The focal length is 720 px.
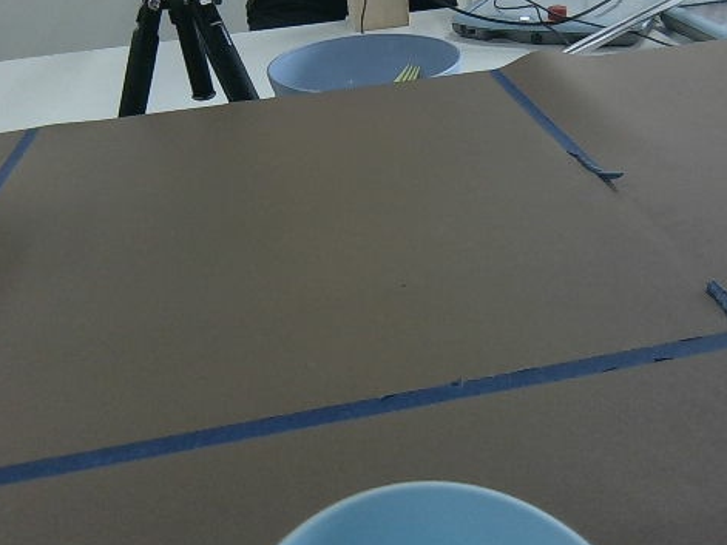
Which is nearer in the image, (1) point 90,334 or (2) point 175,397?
(2) point 175,397

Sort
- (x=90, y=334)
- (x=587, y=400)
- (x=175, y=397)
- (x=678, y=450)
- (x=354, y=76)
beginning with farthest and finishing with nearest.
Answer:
1. (x=354, y=76)
2. (x=90, y=334)
3. (x=175, y=397)
4. (x=587, y=400)
5. (x=678, y=450)

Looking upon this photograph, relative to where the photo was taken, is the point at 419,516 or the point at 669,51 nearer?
the point at 419,516

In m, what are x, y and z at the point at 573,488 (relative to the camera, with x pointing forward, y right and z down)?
(0.252, 0.074, 0.076)

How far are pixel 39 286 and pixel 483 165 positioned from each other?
27.9 centimetres

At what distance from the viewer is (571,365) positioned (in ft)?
1.00

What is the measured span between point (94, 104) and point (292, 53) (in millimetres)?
369

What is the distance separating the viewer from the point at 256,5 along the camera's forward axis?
1.46 m

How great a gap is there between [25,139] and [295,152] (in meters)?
0.24

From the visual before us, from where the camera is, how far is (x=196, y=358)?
1.106ft

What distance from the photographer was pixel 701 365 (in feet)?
0.97

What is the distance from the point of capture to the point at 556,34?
1.01 meters

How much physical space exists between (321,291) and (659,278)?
17.1 cm

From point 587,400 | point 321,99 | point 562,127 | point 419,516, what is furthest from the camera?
point 321,99

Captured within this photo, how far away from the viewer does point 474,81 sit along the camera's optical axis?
62.0cm

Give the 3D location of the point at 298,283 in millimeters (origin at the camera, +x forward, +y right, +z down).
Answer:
(381, -34, 6)

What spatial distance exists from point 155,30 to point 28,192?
0.21m

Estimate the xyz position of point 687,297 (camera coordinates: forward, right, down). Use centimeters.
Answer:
(33.5, 15.5, 1.2)

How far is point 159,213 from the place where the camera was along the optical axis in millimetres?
464

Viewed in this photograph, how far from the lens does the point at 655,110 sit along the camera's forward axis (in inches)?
20.84

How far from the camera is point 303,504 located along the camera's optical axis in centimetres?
26.1

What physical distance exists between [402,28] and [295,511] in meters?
1.05

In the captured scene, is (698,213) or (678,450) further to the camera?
(698,213)
